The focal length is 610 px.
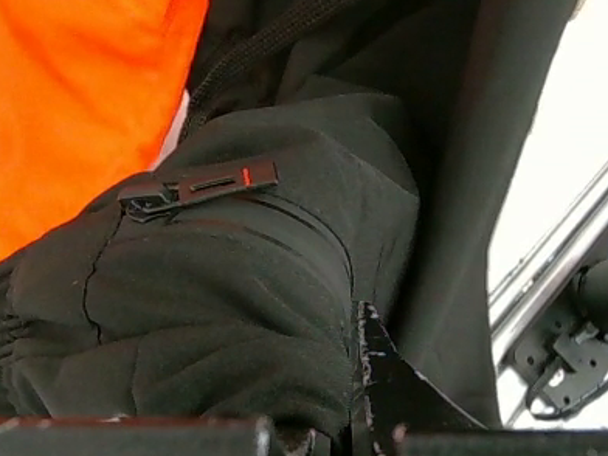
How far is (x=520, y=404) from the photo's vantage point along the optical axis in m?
0.423

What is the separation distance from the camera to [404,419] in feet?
0.251

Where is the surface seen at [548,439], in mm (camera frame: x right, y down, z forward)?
(13, 12, 32)

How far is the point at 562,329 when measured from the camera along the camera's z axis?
44.3 centimetres

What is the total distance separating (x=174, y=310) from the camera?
12.5 cm

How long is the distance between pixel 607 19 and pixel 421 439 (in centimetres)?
72.7

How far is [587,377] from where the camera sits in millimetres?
436

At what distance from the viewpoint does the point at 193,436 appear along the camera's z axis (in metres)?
0.034

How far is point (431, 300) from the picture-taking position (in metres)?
0.185

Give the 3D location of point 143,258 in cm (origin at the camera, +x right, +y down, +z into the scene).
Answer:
(-3.4, 0.6, 12.8)

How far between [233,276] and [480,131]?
100 millimetres

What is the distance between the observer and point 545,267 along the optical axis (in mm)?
473

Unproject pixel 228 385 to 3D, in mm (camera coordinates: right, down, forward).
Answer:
(-14, 28, 109)

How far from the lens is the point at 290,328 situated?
0.121 meters
